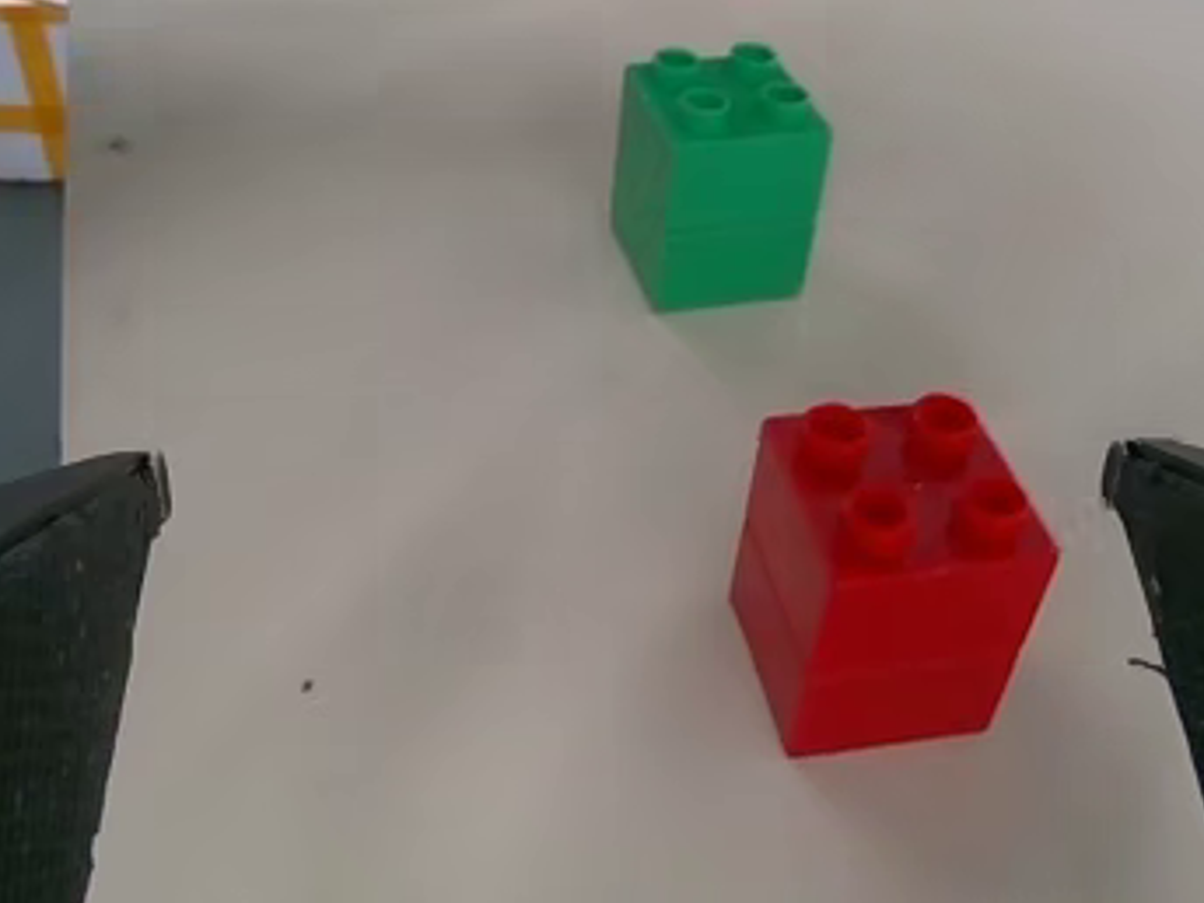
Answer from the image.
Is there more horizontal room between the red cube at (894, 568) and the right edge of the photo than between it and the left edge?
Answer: no
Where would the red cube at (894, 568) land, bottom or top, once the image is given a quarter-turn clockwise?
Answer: bottom
